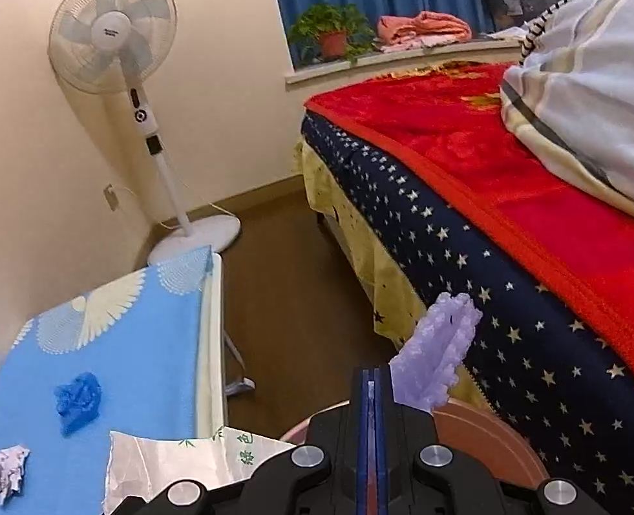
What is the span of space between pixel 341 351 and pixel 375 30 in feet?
5.574

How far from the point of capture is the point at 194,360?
1.358 feet

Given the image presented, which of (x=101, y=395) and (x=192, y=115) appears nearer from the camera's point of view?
(x=101, y=395)

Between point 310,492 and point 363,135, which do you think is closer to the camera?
point 310,492

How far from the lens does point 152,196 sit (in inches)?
61.35

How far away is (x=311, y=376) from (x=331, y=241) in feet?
1.825

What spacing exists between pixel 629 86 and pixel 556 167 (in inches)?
4.04

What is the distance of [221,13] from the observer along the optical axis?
128.3 cm

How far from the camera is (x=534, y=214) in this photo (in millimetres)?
268

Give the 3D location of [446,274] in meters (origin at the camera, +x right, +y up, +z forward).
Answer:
(0.107, -0.014, 0.316)

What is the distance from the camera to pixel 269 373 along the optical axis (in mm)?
895

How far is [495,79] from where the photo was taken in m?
0.811

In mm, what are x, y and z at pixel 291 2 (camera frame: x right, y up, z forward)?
(-176, 1347, 1796)

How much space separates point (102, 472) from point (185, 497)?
364 mm

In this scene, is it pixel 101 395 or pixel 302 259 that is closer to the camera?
pixel 101 395

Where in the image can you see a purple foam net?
[435,355]

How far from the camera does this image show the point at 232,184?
63.94 inches

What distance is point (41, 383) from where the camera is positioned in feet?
1.555
